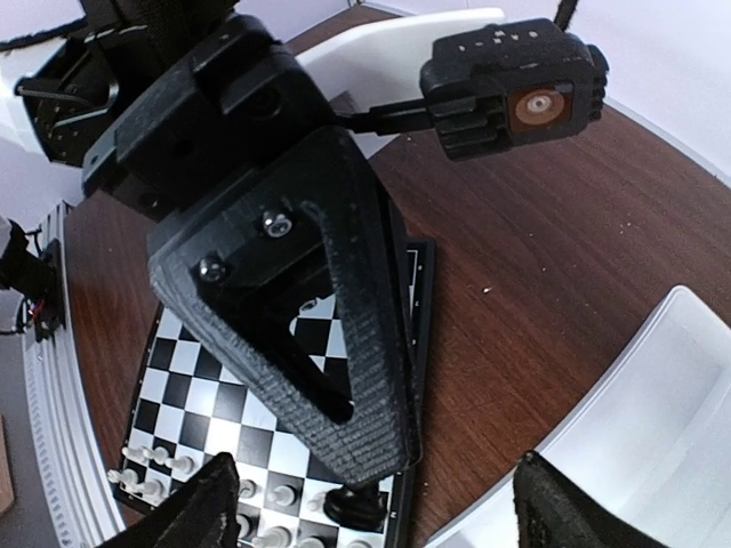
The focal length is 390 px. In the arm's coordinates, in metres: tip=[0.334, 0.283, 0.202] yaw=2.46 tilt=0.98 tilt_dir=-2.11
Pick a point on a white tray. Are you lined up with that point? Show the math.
White tray: pixel (643, 444)
Spot straight below the gripper: (377, 478)
Gap right in the picture ≈ 0.157 m
Gap up in the picture ≈ 0.000 m
Picture right, in the arm's axes = (cos(yaw), sin(yaw)) = (cos(2.46), sin(2.46)) = (-0.777, 0.630)
Picture up, in the arm's axes = (-sin(yaw), cos(yaw)) = (-0.630, -0.777)
Move = gap right × picture right + gap up × picture up = 0.157 × (-0.777, 0.630) + 0.000 × (-0.630, -0.777) = (-0.122, 0.099) m
Goal = tip + move = (0.334, 0.283) + (-0.122, 0.099) = (0.212, 0.382) m
Distance to move = √((-0.122)² + 0.099²) = 0.157 m
Lined up (within 0.02 m)? 0.157 ≥ 0.02, so no
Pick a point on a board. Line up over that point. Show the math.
Board: pixel (194, 410)
Spot straight below the gripper: (377, 478)
Gap right in the picture ≈ -0.201 m
Gap up in the picture ≈ 0.054 m
Picture right, in the arm's axes = (cos(yaw), sin(yaw)) = (cos(2.46), sin(2.46)) = (-0.777, 0.630)
Picture up, in the arm's axes = (-sin(yaw), cos(yaw)) = (-0.630, -0.777)
Move = gap right × picture right + gap up × picture up = -0.201 × (-0.777, 0.630) + 0.054 × (-0.630, -0.777) = (0.122, -0.169) m
Goal = tip + move = (0.334, 0.283) + (0.122, -0.169) = (0.456, 0.114) m
Distance to move = √(0.122² + (-0.169)²) = 0.208 m
Lined up before moving (within 0.02 m)? 0.208 ≥ 0.02, so no
